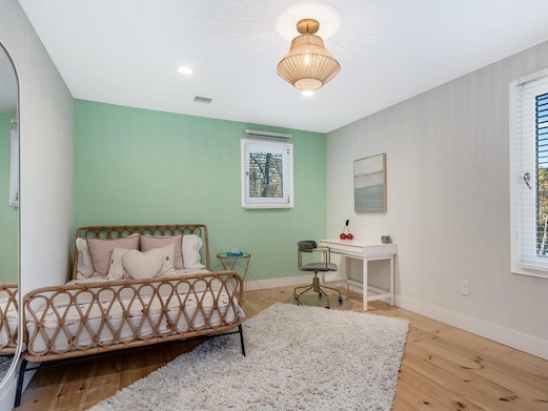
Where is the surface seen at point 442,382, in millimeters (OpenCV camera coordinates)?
(1082, 1133, 2057)

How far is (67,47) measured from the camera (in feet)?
8.57

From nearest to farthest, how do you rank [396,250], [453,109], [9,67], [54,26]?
[9,67]
[54,26]
[453,109]
[396,250]

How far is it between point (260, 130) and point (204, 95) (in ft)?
4.09

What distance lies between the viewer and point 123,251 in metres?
3.31

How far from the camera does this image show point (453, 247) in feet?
9.93

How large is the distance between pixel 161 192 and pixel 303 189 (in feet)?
6.61

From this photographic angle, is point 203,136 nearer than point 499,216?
No

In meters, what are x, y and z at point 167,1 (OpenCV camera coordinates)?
(-0.63, -1.22, 2.00)

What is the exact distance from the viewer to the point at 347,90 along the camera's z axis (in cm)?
336

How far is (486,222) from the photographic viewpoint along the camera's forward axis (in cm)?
273

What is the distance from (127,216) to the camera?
3984 millimetres

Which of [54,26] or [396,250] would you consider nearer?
[54,26]

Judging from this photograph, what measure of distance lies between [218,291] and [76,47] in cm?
216

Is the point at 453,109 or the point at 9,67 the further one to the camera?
the point at 453,109

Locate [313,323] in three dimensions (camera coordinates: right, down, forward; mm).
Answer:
(390, 1127, 3145)

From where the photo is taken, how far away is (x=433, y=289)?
3.24 m

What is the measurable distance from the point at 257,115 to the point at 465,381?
11.6 feet

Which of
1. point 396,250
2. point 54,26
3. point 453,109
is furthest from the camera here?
point 396,250

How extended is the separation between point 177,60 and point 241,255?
238cm

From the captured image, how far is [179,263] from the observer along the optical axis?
3724 mm

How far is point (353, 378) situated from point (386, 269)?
202cm

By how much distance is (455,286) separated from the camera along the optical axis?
9.86 feet
